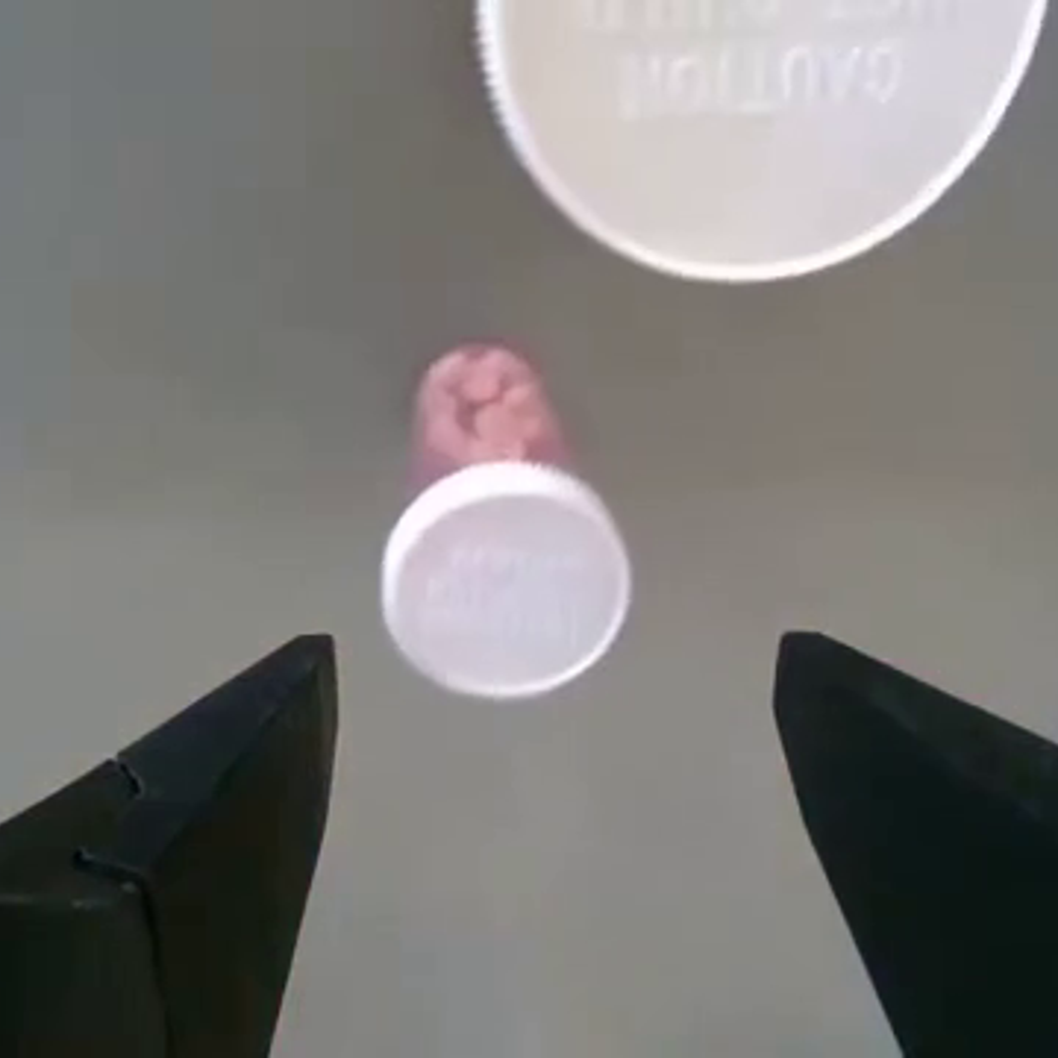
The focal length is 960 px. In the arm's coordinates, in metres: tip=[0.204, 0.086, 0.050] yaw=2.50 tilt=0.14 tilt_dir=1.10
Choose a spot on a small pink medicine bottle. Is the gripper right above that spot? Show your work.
Small pink medicine bottle: at (501, 568)
Going straight down, the gripper lands at: (584, 694)
Gap right in the image ≈ -0.009 m
Gap up in the image ≈ 0.016 m
Image right, in the arm's axes = (cos(yaw), sin(yaw)) = (cos(2.50), sin(2.50)) = (-0.801, 0.598)
Image up, in the arm's axes = (-sin(yaw), cos(yaw)) = (-0.598, -0.801)
Move = gap right · image right + gap up · image up = -0.009 · (-0.801, 0.598) + 0.016 · (-0.598, -0.801) = (-0.002, -0.018) m
New position = tip + move = (0.204, 0.086) + (-0.002, -0.018) = (0.202, 0.068) m
Distance to move = √((-0.002)² + (-0.018)²) = 0.018 m
Lined up (within 0.02 m)? 0.018 < 0.02, so yes
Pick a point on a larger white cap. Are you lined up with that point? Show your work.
Larger white cap: at (759, 104)
Going straight down, the gripper lands at: (584, 694)
Gap right in the image ≈ 0.013 m
Gap up in the image ≈ 0.062 m
Image right, in the arm's axes = (cos(yaw), sin(yaw)) = (cos(2.50), sin(2.50)) = (-0.801, 0.598)
Image up, in the arm's axes = (-sin(yaw), cos(yaw)) = (-0.598, -0.801)
Move = gap right · image right + gap up · image up = 0.013 · (-0.801, 0.598) + 0.062 · (-0.598, -0.801) = (-0.047, -0.042) m
New position = tip + move = (0.204, 0.086) + (-0.047, -0.042) = (0.157, 0.044) m
Distance to move = √((-0.047)² + (-0.042)²) = 0.063 m
Lined up (within 0.02 m)? 0.063 ≥ 0.02, so no
